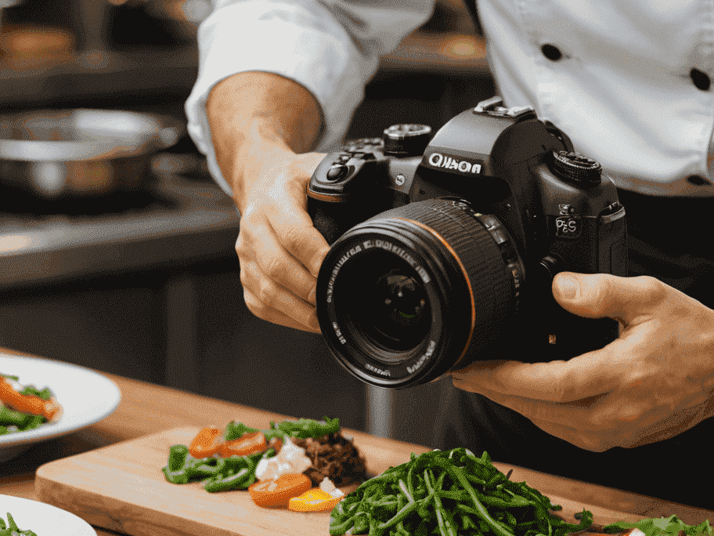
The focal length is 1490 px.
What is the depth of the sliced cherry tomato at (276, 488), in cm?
122.7
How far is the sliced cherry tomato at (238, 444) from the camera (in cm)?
130.8
